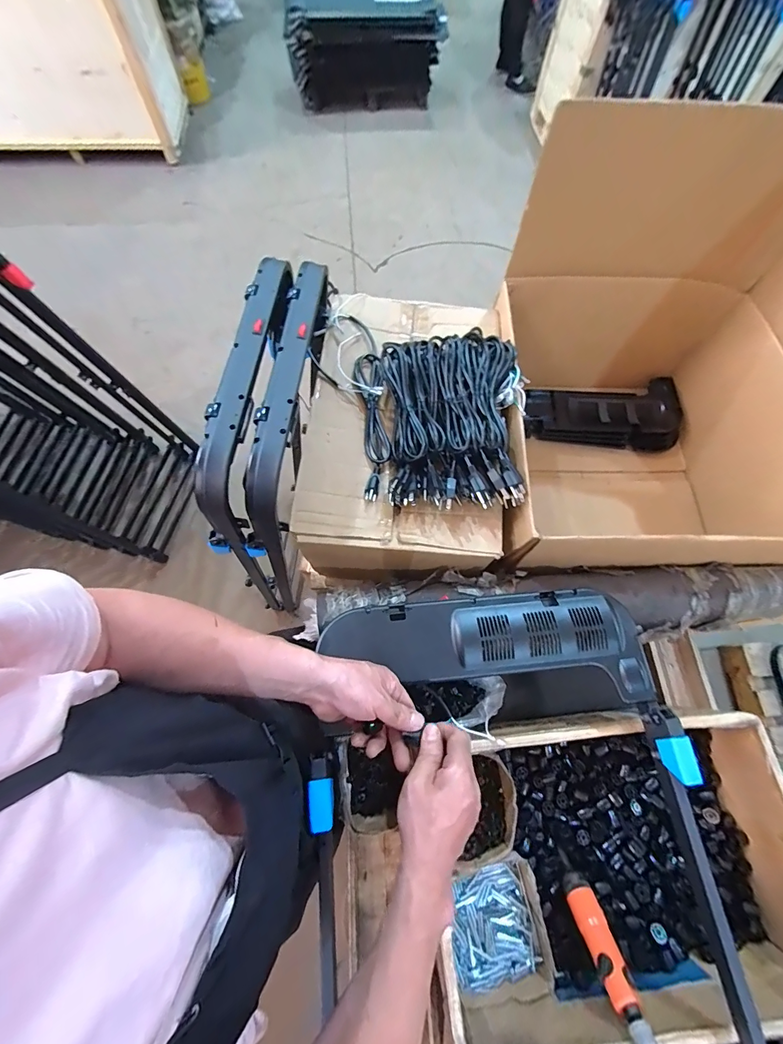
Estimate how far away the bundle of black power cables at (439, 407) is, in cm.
67.0
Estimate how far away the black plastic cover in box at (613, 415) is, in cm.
95.4
